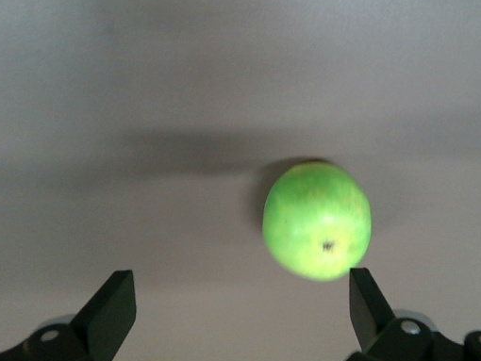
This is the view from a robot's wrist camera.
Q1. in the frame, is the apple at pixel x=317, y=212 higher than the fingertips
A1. yes

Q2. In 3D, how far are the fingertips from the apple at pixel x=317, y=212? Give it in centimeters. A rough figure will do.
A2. about 9 cm

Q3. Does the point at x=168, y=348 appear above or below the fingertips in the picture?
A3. below

